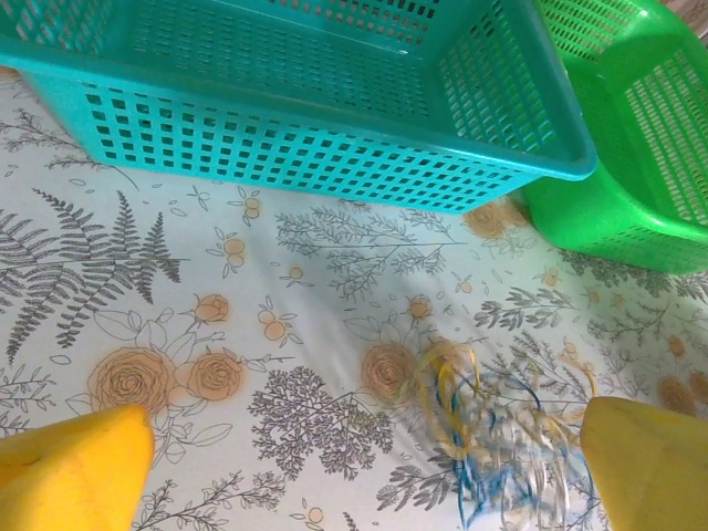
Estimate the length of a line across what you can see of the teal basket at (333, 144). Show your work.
Physical size ≈ 32.5 cm
Opposite edges: (49, 106), (579, 106)
Size in the image = 579 − 49 = 530 px
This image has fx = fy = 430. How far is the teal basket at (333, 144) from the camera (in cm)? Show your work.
Distance from the camera = focal length × physical size ÷ size in the image = 430 × 32.5 ÷ 530 = 26.4 cm
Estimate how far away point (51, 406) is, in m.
0.204
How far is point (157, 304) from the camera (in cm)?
24.3
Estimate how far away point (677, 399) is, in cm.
35.5
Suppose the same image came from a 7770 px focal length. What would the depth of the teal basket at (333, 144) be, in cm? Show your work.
Distance from the camera = focal length × physical size ÷ size in the image = 7770 × 32.5 ÷ 530 = 476.5 cm
